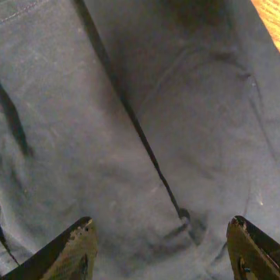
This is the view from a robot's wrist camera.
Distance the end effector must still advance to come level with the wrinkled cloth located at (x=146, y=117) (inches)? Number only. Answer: 4.8
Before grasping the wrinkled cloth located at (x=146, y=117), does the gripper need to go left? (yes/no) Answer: Yes.
